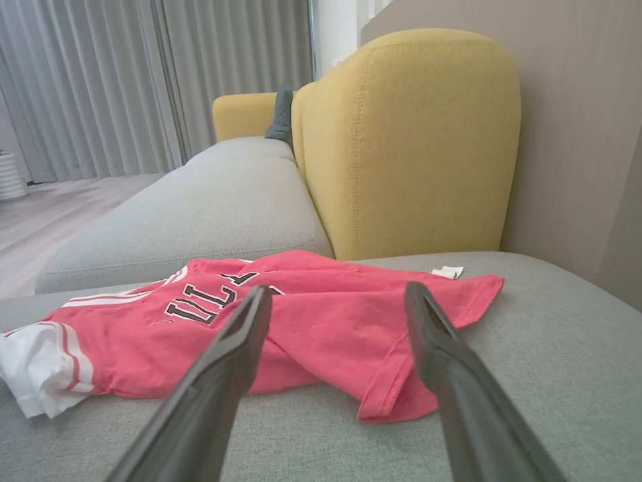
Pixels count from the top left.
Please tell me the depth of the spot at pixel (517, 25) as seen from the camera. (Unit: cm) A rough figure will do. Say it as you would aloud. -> fifty-seven centimetres
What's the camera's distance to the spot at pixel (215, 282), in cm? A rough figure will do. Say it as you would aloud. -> thirty-five centimetres
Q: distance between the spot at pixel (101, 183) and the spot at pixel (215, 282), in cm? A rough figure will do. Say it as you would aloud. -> three hundred fifty-eight centimetres
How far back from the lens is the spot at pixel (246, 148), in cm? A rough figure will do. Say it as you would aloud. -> one hundred ninety-six centimetres
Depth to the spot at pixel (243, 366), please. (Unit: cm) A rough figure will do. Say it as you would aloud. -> eight centimetres
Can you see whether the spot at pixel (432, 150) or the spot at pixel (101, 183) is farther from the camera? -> the spot at pixel (101, 183)
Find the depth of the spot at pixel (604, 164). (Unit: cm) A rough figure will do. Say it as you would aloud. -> forty-three centimetres
